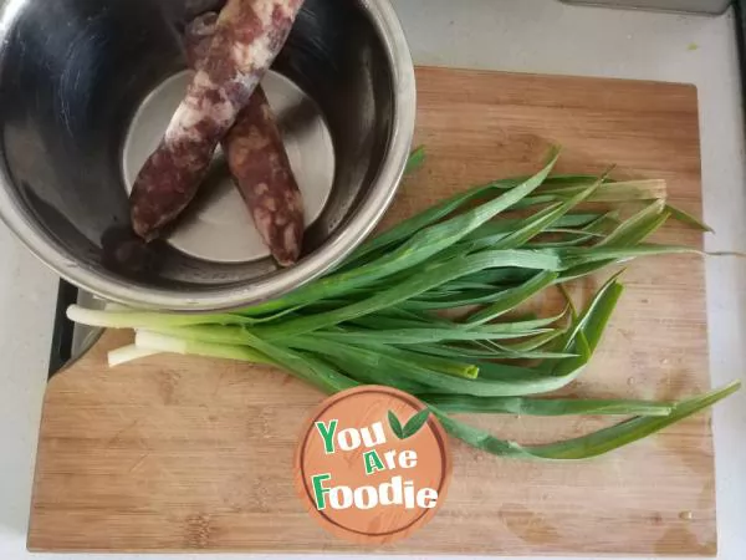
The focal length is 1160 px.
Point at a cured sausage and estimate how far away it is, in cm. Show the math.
Location: (259, 161)
Opposite edges: (202, 16), (296, 260)
Apparent span = √((296 − 202)² + (260 − 16)²) = 261 px
Real span ≈ 15.5 cm
Distance from the camera = focal length × real span / apparent span = 1160 × 15.5 / 261 = 68.9 cm
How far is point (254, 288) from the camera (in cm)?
61.8
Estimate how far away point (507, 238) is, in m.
0.697
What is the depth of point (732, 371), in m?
0.797
